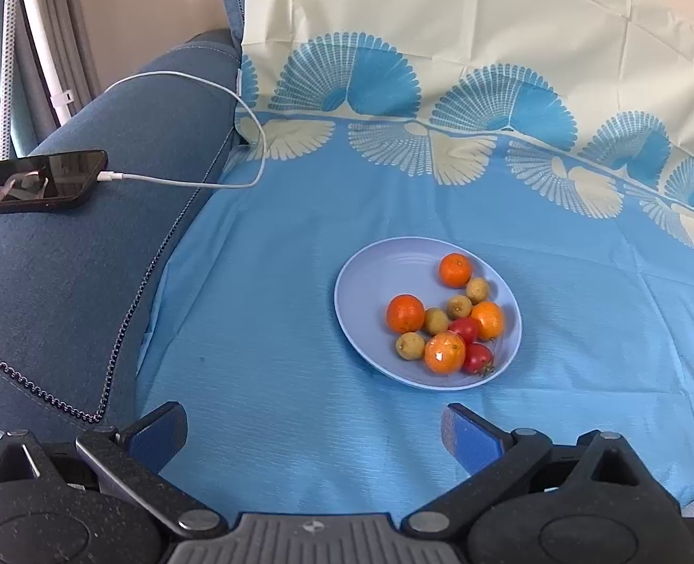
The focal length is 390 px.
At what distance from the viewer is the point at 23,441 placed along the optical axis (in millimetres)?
68

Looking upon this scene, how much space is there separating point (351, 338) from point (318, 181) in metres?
0.276

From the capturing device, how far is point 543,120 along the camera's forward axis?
59.0 cm

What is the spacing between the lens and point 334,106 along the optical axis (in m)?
0.636

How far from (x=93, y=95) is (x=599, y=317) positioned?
45.19 inches

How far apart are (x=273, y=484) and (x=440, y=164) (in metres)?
0.503

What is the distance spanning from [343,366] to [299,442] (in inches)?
3.14

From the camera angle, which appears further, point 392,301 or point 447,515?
point 392,301

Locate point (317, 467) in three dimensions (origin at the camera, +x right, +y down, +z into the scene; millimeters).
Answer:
(-21, 145, 282)

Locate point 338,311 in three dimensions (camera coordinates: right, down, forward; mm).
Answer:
(-8, 27, 359)

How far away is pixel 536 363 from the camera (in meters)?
0.361

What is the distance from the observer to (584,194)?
590mm

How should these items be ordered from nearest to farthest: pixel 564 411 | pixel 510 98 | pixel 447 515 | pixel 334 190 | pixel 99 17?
pixel 447 515
pixel 564 411
pixel 334 190
pixel 510 98
pixel 99 17

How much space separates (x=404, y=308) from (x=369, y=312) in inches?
1.60

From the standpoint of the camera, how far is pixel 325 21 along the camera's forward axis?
54.2cm

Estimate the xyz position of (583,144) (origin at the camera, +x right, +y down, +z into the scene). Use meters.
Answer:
(0.424, -0.251, 0.576)

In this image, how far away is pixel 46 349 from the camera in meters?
0.210

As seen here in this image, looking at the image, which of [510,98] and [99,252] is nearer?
[99,252]

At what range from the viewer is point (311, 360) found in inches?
13.70

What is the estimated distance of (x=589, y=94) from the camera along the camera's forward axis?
0.561m

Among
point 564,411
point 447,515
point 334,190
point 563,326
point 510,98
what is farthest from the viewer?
point 510,98

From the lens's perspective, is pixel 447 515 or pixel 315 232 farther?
pixel 315 232

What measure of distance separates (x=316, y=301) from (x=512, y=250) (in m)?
0.268
